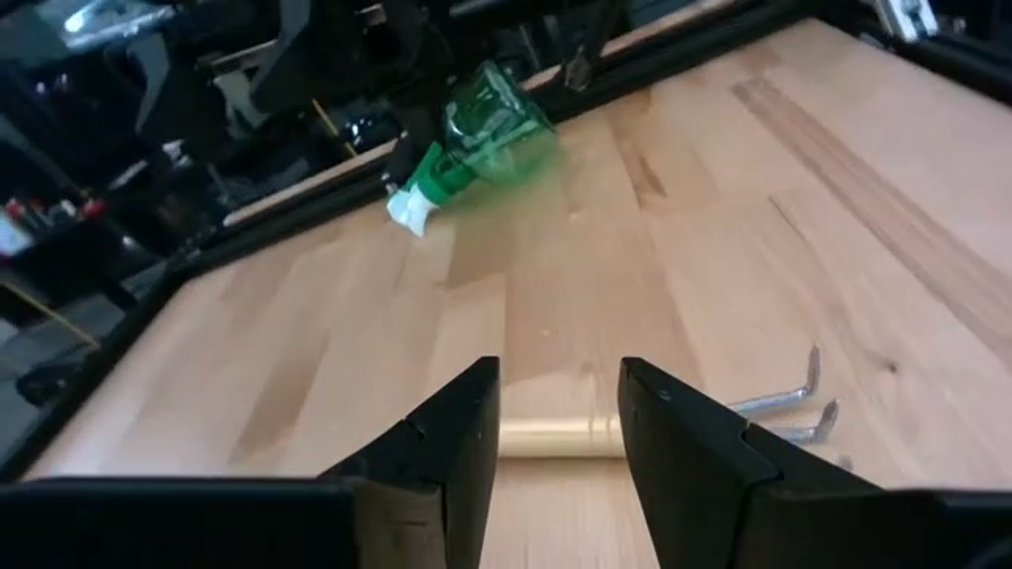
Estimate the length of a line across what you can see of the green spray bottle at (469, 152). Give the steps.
Physical size ≈ 16.0 cm
Opposite edges: (394, 219), (531, 99)
Size in pixels = sqrt((531 - 394)^2 + (219 - 99)^2) = 182 px
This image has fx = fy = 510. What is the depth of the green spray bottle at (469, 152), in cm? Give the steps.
Depth = focal length * physical size / size in pixels = 510 * 16.0 / 182 = 44.8 cm
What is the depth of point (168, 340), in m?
0.508
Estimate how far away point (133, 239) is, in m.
3.473
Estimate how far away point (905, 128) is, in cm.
28.4
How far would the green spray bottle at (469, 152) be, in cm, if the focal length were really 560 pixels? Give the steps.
Depth = focal length * physical size / size in pixels = 560 * 16.0 / 182 = 49.2 cm
